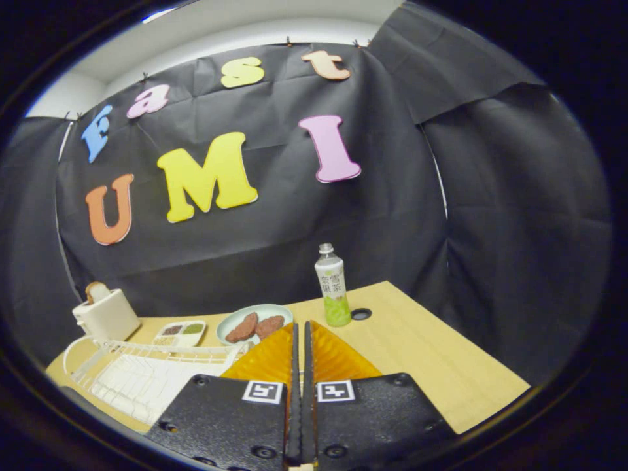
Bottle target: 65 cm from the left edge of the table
What depth does the camera see the wooden table near (x=434, y=367) at?
About 0.22 m.
Any idea how far the spot at (x=209, y=207) is from the bottle near (x=333, y=284)?
roughly 0.52 m
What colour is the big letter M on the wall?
Yellow
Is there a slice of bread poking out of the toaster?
Yes, there is.
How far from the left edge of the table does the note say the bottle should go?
The note says the bottle should go 65 cm from the left edge of the table.
Depth to the spot at (x=386, y=178), please.
Looks like 0.73 m.
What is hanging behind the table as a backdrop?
Black fabric
